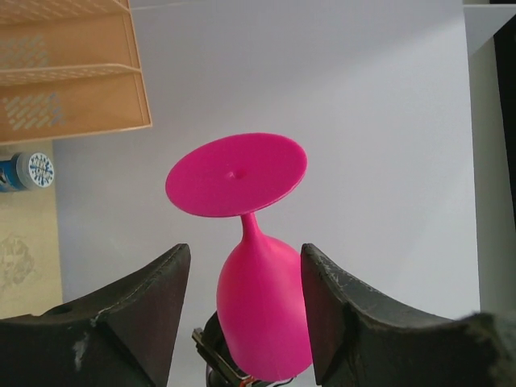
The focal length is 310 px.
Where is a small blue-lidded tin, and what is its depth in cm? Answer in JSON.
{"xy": [29, 171], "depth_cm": 49.2}
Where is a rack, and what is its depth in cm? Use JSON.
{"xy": [72, 80], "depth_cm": 46.1}
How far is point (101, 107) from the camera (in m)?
0.472
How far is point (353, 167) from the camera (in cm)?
70.7
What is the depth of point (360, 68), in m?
0.702
